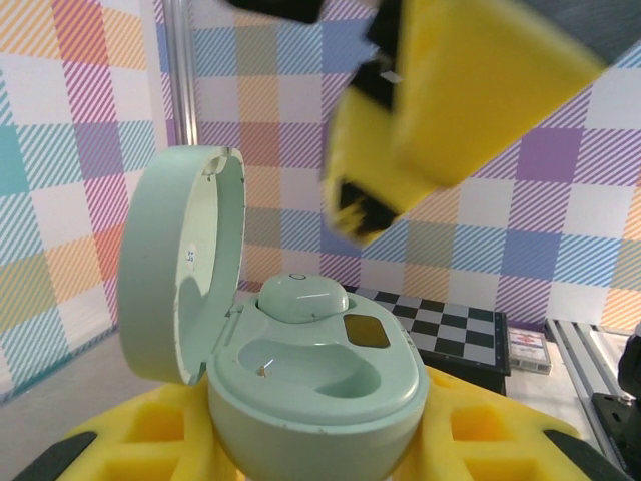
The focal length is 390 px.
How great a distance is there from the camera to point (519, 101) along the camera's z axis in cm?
7.6

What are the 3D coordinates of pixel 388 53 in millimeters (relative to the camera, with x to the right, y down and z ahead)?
(29, -76, 157)

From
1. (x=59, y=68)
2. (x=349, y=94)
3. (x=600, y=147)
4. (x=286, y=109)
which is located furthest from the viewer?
(x=286, y=109)

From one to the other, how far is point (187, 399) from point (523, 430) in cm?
5.4

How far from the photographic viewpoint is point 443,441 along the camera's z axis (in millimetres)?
57

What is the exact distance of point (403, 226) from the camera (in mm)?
758

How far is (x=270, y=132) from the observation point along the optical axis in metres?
0.79

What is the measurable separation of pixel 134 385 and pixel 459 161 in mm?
578

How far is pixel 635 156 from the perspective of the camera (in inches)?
24.06

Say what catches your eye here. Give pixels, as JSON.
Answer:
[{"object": "mint green charging case", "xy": [311, 381]}]

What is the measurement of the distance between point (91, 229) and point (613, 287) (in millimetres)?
889

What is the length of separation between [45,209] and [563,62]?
0.66 metres

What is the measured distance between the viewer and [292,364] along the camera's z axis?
65 mm

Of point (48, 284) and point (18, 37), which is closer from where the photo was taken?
point (18, 37)

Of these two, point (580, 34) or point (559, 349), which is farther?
point (559, 349)

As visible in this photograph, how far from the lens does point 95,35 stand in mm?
611

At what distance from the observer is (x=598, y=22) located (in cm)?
7.3

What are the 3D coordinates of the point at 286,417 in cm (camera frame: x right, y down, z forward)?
(-0.4, 2.4, 5.3)
